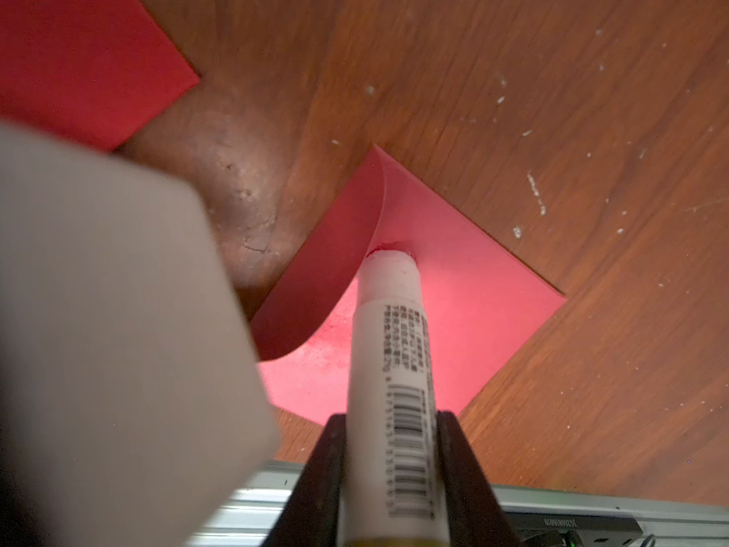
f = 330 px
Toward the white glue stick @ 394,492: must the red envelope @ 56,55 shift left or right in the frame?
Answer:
right
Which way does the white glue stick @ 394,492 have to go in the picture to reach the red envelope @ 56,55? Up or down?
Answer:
up
